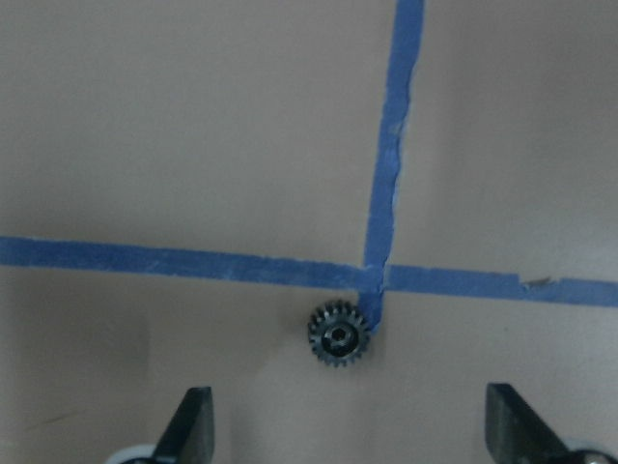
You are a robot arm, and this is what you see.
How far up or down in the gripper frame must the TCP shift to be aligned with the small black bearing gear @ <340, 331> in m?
0.023 metres up
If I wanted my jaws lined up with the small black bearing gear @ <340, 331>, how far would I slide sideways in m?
0.002 metres to the left
